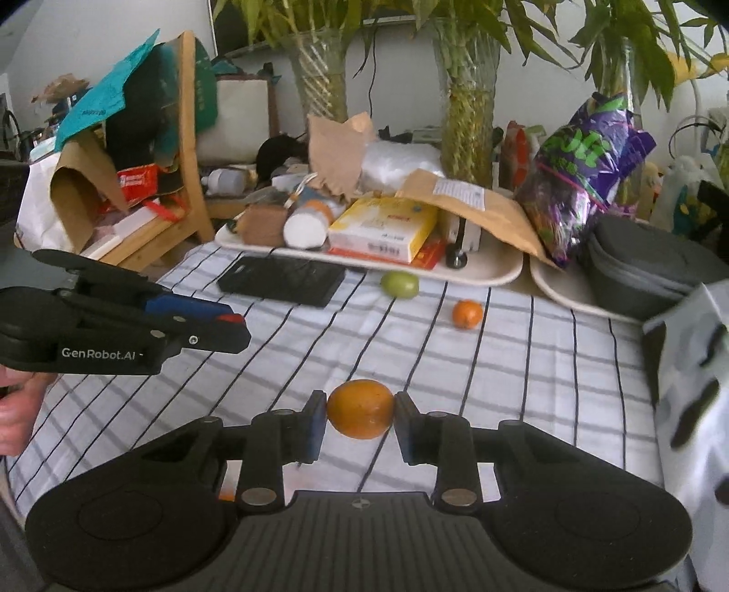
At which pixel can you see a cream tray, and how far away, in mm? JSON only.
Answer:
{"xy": [501, 273], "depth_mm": 348}

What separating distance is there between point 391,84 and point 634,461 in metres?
1.035

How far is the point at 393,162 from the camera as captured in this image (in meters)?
0.445

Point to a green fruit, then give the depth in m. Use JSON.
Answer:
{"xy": [400, 283], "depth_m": 0.336}

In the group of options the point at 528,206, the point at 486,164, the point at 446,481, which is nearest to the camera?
the point at 446,481

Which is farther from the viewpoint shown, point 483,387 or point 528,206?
point 528,206

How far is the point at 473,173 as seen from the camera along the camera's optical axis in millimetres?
415

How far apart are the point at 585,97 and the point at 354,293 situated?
852 millimetres

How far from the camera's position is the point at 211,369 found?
29.5 centimetres

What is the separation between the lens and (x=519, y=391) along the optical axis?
246mm

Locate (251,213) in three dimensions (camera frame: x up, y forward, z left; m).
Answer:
(0.133, 0.409, 0.140)

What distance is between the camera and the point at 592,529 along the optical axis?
40 millimetres

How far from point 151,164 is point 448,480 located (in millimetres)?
933

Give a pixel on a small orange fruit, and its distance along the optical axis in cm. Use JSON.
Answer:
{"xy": [467, 313], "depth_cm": 29.7}

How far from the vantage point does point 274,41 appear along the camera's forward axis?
1.378ft

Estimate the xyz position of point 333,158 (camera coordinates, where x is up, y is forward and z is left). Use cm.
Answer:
(21.0, 41.7, 3.7)

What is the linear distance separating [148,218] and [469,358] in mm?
789

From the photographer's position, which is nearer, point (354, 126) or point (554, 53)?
point (354, 126)

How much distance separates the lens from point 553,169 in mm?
312

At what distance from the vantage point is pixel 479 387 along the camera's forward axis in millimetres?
255
